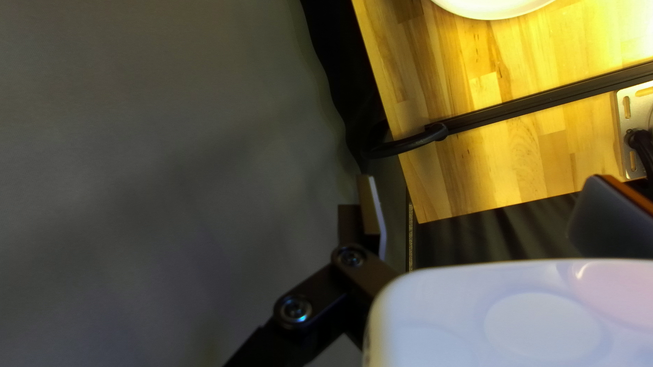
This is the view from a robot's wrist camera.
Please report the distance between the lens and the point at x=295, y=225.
It's 0.382m away.
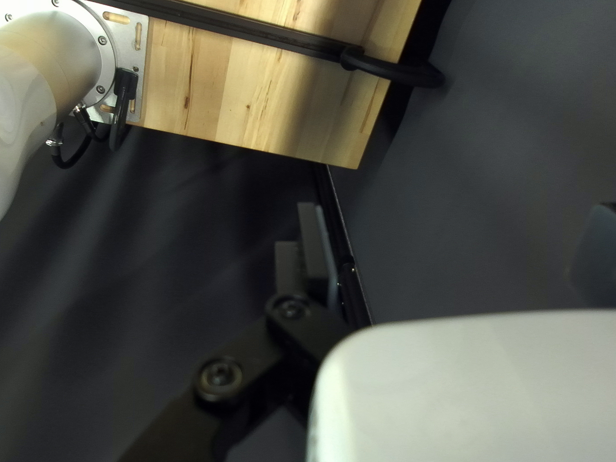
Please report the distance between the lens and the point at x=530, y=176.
It's 0.470m away.
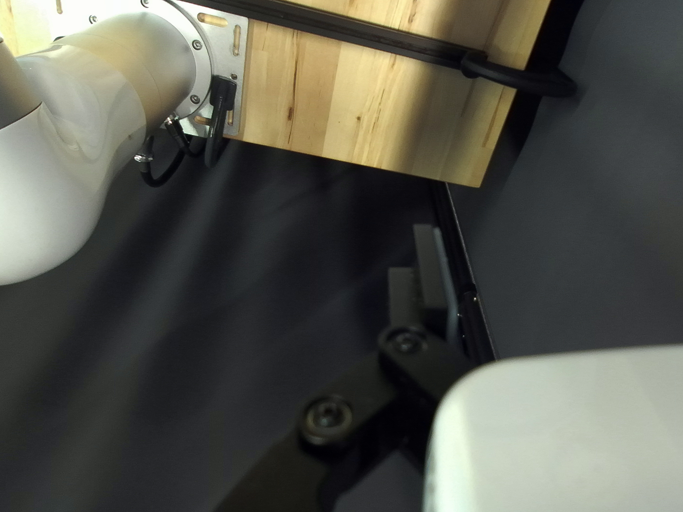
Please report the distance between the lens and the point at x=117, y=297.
It's 0.773m away.
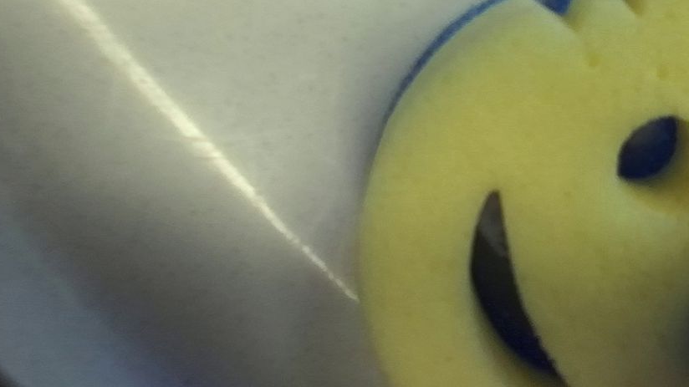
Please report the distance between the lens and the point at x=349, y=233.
It's 0.192m away.
